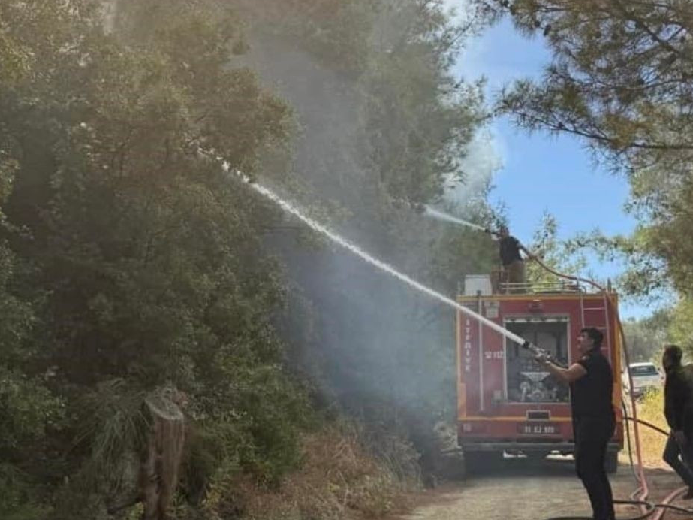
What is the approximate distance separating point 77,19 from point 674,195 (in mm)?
6493

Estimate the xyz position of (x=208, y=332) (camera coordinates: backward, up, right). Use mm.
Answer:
(-7611, -657, -1249)

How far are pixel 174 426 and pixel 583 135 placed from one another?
17.5ft

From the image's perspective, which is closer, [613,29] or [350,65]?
[613,29]

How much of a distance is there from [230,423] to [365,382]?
546 cm

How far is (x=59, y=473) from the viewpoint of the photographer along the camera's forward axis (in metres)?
5.69

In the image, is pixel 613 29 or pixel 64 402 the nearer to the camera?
pixel 64 402

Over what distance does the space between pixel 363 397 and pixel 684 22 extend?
723cm

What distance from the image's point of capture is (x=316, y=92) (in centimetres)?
1295

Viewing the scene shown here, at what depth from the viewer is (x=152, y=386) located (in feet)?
21.6

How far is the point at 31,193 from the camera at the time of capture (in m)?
6.63

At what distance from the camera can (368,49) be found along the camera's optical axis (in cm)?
1356

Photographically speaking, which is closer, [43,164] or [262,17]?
[43,164]

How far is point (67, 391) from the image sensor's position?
612 cm

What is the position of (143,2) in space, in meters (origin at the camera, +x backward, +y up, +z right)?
(-9.25, 2.82, -2.22)

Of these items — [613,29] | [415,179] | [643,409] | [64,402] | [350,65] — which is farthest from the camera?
[643,409]

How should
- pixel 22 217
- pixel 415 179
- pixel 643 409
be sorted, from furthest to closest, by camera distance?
1. pixel 643 409
2. pixel 415 179
3. pixel 22 217

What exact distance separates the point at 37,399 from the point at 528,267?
25259mm

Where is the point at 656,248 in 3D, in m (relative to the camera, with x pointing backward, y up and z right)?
(-9.20, 0.13, 3.47)

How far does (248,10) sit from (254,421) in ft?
22.1

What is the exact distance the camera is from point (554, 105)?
8.72 metres

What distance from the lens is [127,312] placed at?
21.4 ft

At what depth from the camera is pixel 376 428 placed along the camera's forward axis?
12.4m
